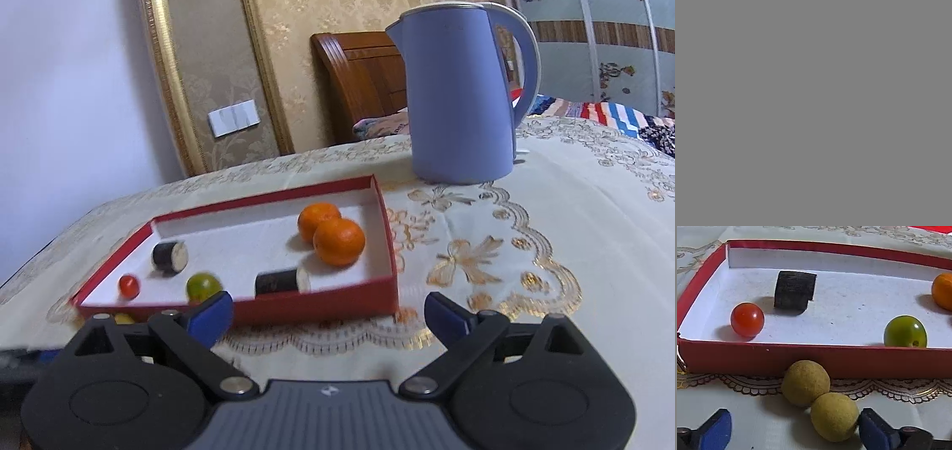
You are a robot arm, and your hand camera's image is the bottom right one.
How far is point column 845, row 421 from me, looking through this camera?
6.0in
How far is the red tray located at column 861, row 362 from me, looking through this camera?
7.4in
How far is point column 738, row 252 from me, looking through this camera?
12.8in
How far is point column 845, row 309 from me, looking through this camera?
11.1in
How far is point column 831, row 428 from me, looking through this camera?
6.0in
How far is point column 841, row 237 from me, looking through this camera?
19.2in
